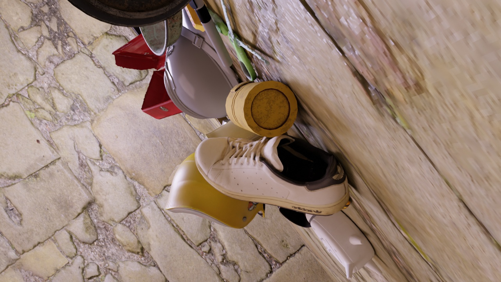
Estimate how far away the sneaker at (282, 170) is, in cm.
50.4
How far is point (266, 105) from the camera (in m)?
0.478
